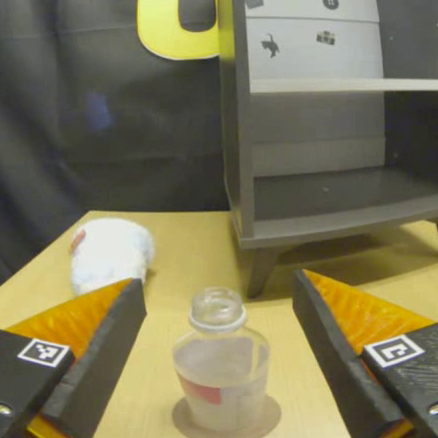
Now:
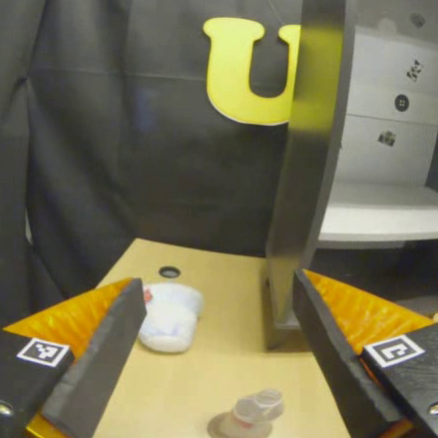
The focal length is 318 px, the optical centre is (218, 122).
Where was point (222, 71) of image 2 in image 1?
[151, 14]
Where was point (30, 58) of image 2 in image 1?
out of view
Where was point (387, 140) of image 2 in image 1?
[326, 39]
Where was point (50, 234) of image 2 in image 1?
[2, 220]
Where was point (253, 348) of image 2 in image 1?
[231, 296]
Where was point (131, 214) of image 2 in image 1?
[79, 179]
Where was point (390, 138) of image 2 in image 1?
[329, 37]
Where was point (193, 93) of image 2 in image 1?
[125, 39]
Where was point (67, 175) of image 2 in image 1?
[9, 145]
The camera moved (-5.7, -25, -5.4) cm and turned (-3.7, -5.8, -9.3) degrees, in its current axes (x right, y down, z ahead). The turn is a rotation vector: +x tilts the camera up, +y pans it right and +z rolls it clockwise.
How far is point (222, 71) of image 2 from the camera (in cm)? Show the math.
Same point in image 1: (151, 14)
Lens distortion: too large to triangulate
Depth by eye ≈ 86.1 cm
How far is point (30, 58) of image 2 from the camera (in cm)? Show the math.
Same point in image 1: out of view, so can't triangulate
Depth by eye ≈ 83.4 cm
